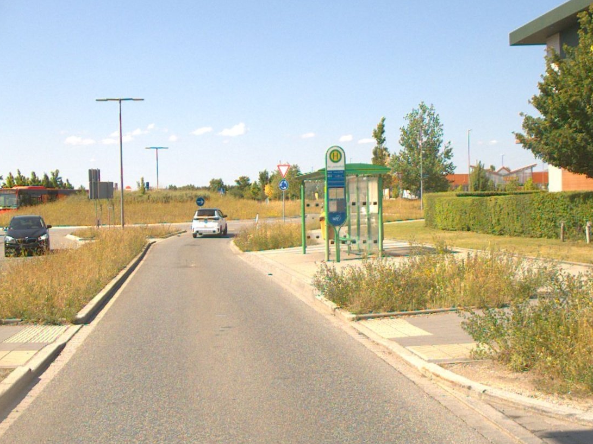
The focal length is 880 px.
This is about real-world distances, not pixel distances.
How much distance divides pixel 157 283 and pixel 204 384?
11.9 meters

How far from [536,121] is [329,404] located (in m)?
20.4

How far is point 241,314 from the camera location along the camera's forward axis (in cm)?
1366

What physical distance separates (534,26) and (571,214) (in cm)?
1746

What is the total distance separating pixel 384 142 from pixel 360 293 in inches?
1755

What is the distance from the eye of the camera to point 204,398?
7.35 meters

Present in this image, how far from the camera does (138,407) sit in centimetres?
702

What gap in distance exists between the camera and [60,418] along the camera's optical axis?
255 inches

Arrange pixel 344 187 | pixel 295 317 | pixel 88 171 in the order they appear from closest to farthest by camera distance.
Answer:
1. pixel 295 317
2. pixel 344 187
3. pixel 88 171

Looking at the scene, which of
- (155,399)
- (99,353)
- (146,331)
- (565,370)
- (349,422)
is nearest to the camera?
(349,422)

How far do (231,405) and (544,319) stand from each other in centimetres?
322

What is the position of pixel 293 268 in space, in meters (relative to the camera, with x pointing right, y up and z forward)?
(-0.07, -1.12, 21.92)

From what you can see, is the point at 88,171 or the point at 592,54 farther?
the point at 88,171

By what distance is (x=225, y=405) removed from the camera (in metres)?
7.09

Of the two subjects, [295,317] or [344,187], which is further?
[344,187]

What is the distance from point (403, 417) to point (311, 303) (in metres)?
8.61

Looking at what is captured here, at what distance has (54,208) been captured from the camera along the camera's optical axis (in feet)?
211

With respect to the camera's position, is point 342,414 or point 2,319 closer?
point 342,414

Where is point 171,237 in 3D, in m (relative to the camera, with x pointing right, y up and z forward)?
(-6.64, -0.79, 46.26)

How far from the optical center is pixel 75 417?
6.72m

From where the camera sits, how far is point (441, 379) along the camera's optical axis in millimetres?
8102

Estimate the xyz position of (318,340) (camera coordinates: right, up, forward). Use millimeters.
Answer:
(270, -1387, 10845)

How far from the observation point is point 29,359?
9.03 m
